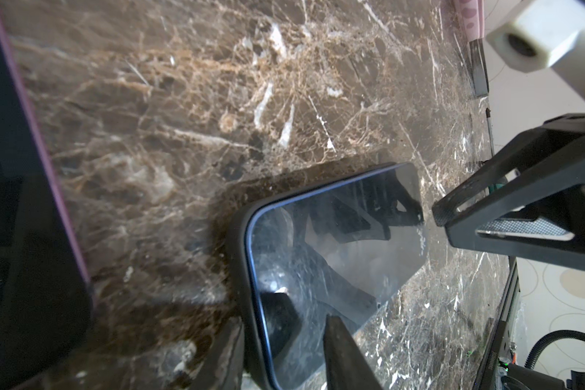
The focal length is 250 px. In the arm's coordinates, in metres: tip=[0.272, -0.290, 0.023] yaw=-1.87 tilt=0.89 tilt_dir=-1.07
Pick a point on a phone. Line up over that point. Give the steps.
Phone: pixel (327, 245)
Where the gripper would land: (280, 333)
Error right in the picture ≈ 0.028 m
Error up in the picture ≈ 0.029 m
Picture right, in the arm's axes = (cos(yaw), sin(yaw)) = (cos(-1.87), sin(-1.87)) = (-0.295, -0.956)
Picture up, in the arm's axes = (-sin(yaw), cos(yaw)) = (0.956, -0.295)
Move = error right * picture right + error up * picture up = 0.028 * (-0.295, -0.956) + 0.029 * (0.956, -0.295) = (0.019, -0.035) m
New position = tip + move = (0.272, -0.290) + (0.019, -0.035) = (0.291, -0.325) m
Distance to move = sqrt(0.019^2 + (-0.035)^2) = 0.040 m
Lined up before moving (within 0.02 m)? 0.040 >= 0.02, so no
